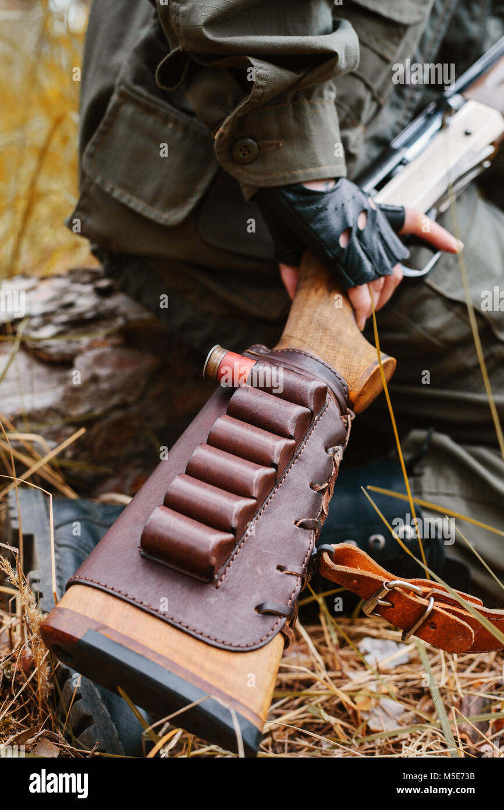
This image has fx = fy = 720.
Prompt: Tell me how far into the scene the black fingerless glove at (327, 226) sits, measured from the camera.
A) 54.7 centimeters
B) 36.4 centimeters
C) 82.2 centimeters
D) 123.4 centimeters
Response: A)

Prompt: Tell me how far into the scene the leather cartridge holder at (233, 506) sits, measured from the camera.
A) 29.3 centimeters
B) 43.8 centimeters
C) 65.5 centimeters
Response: B)

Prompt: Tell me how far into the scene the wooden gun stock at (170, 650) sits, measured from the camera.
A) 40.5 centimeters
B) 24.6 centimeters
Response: A)

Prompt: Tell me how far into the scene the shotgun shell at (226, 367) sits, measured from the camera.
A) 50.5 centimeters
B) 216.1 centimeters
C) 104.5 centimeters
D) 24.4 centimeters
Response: A)

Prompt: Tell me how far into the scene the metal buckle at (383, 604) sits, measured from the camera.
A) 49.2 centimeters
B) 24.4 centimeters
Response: A)

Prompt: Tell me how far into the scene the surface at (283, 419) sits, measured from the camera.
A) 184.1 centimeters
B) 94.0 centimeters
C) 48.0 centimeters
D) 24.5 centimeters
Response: C)

